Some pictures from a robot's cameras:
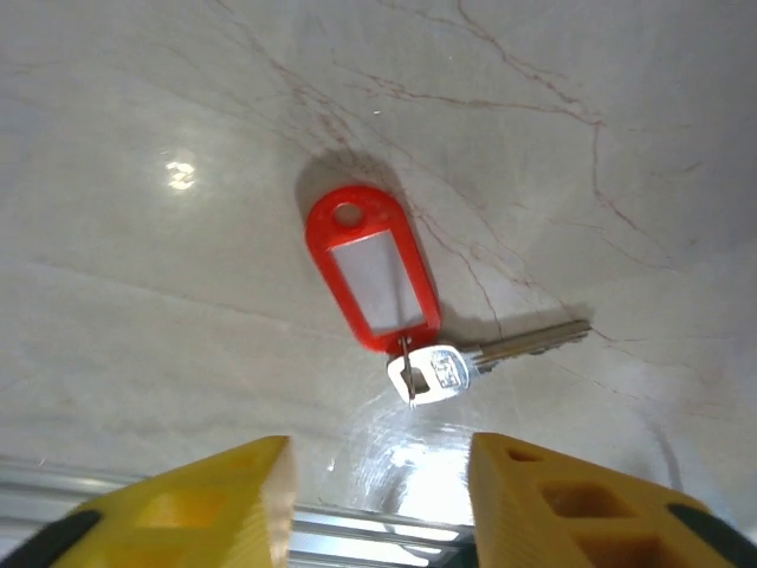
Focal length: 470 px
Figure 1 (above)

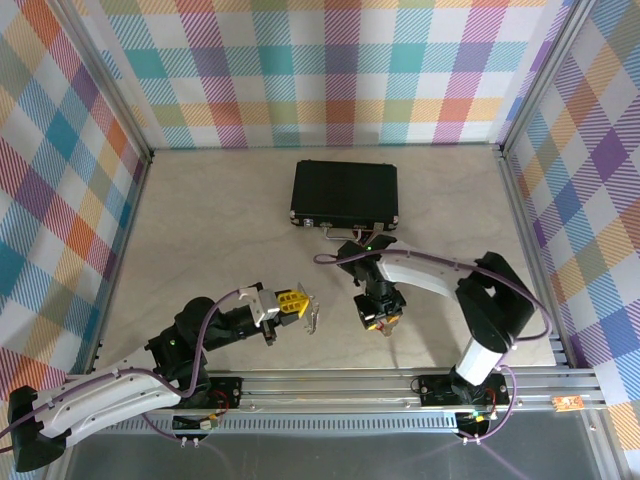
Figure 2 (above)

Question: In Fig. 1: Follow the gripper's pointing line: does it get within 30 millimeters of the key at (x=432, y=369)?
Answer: yes

